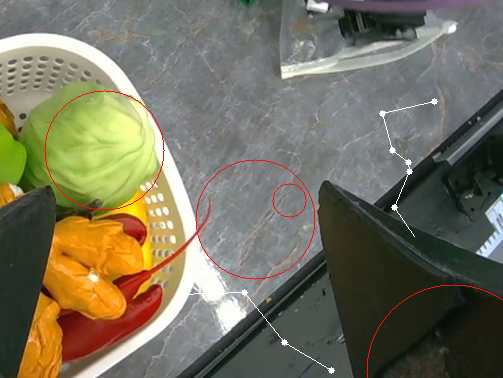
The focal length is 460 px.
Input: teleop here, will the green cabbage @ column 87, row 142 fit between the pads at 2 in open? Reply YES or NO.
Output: NO
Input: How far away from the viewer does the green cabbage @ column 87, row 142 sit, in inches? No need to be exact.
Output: 11 in
